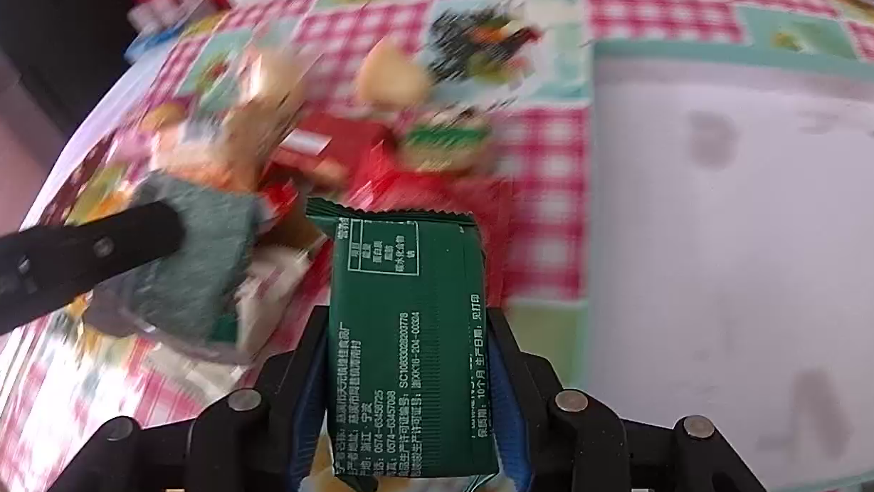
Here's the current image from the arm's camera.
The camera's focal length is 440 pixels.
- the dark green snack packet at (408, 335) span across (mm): 39
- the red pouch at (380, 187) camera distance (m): 0.17
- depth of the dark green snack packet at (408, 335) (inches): 4
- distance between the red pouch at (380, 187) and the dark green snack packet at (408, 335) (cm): 8
